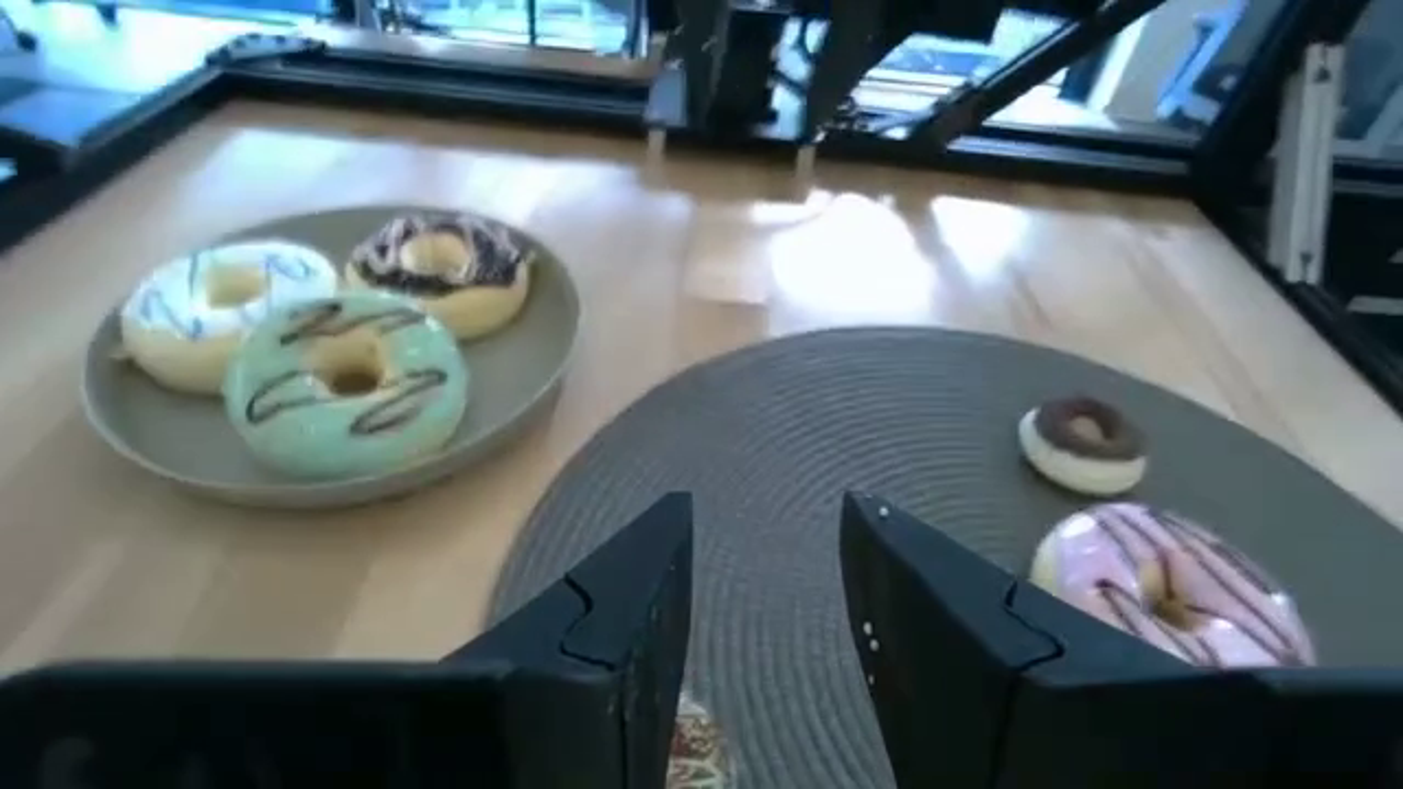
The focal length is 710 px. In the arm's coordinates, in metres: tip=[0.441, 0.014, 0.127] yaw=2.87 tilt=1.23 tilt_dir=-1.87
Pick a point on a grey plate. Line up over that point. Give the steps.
Grey plate: at (132, 428)
Spot straight below the gripper: below the picture
Gap right in the picture ≈ -0.218 m
Gap up in the picture ≈ 0.123 m
Picture right, in the arm's axes = (cos(yaw), sin(yaw)) = (cos(2.87), sin(2.87)) = (-0.963, 0.268)
Picture up, in the arm's axes = (-sin(yaw), cos(yaw)) = (-0.268, -0.963)
Move = gap right * picture right + gap up * picture up = -0.218 * (-0.963, 0.268) + 0.123 * (-0.268, -0.963) = (0.177, -0.177) m
Target = tip + move = (0.441, 0.014) + (0.177, -0.177) = (0.618, -0.163) m
Distance to move = sqrt(0.177^2 + (-0.177)^2) = 0.250 m
Lined up already (within 0.02 m)? 0.250 >= 0.02, so no
